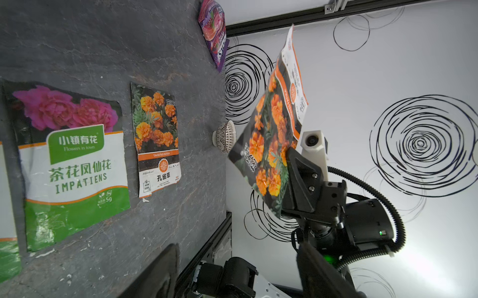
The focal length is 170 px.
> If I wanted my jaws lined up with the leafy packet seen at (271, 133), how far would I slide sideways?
3cm right, approximately.
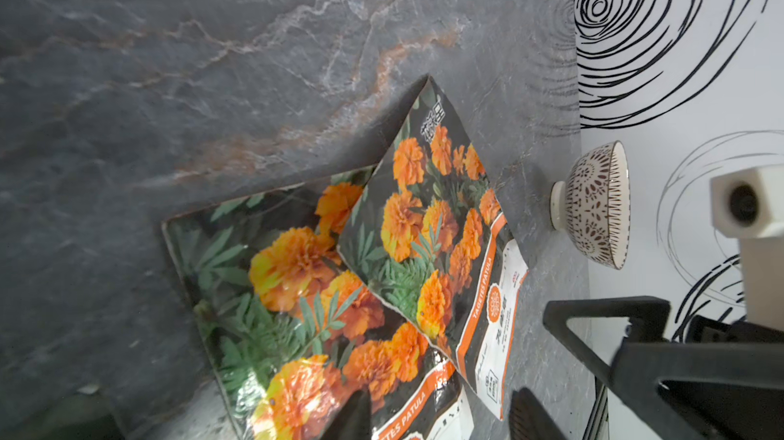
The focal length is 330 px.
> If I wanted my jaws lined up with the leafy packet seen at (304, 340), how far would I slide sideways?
5cm left, approximately.
